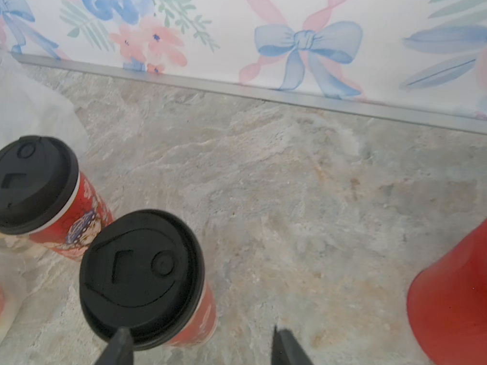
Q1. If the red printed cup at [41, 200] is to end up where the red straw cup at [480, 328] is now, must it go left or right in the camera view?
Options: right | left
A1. right

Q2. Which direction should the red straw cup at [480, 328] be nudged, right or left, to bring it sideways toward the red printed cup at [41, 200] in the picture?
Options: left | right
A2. left

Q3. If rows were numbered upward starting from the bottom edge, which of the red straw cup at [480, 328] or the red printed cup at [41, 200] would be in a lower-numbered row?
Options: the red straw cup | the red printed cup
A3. the red straw cup

